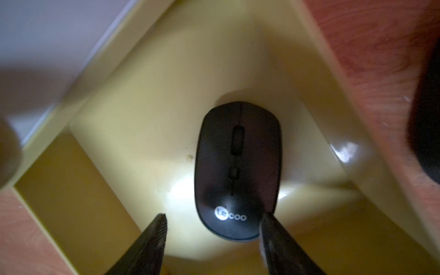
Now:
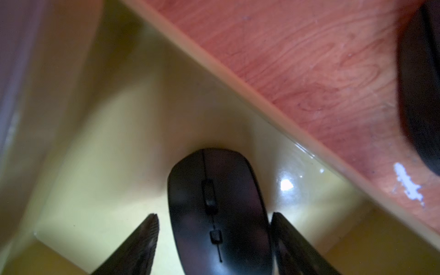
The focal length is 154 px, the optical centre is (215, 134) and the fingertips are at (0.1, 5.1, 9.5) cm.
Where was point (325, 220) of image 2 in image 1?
[317, 204]
